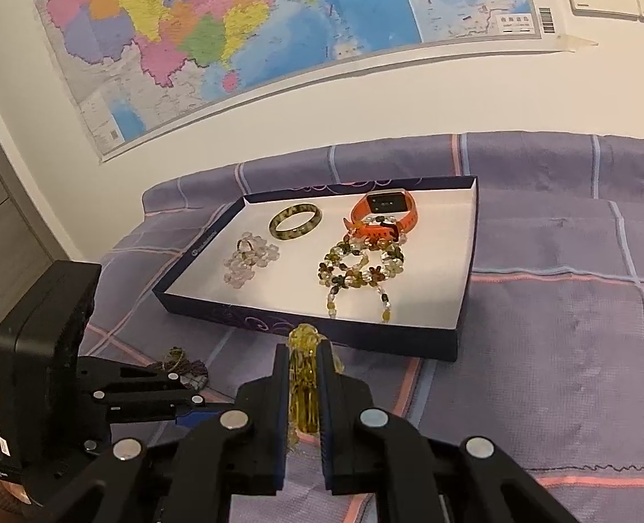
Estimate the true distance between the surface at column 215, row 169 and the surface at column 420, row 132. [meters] Approx. 0.354 meters.
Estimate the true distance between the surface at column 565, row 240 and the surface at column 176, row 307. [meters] Approx. 0.377 meters.
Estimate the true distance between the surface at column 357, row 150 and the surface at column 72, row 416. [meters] Approx. 0.412 meters.
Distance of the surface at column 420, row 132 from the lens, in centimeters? Approx. 38.9 centimeters.
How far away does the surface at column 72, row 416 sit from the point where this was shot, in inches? Approx. 5.3 inches.
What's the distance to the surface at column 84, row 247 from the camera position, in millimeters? Approx. 1181 millimeters.
